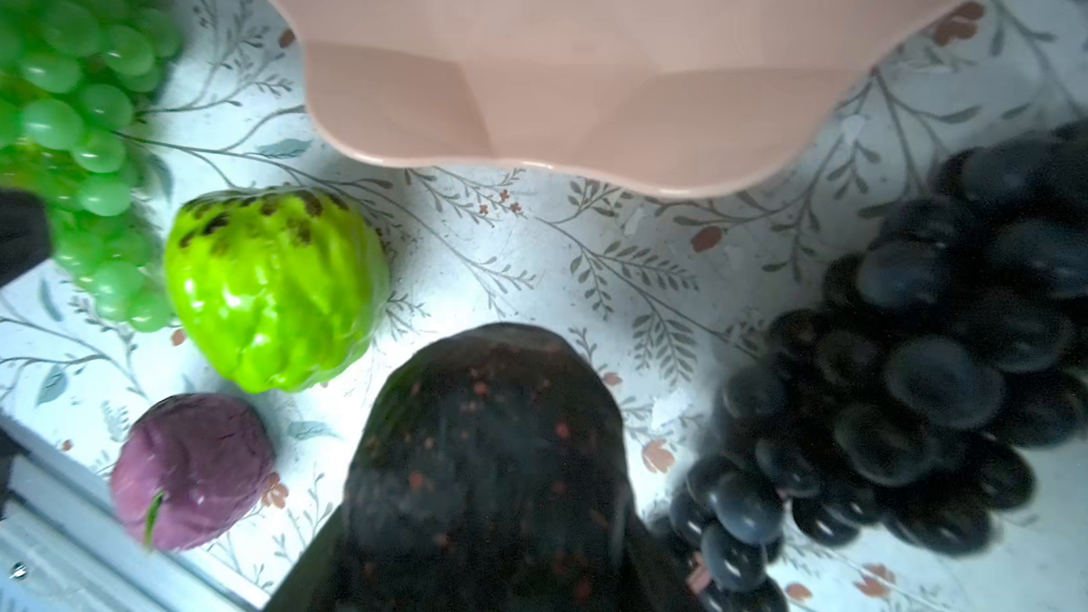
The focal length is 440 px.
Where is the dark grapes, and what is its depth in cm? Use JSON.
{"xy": [902, 369], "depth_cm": 10.1}
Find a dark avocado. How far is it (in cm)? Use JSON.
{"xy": [486, 436], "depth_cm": 7.1}
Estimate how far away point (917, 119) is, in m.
0.144
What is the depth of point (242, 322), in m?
0.133
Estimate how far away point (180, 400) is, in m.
0.188
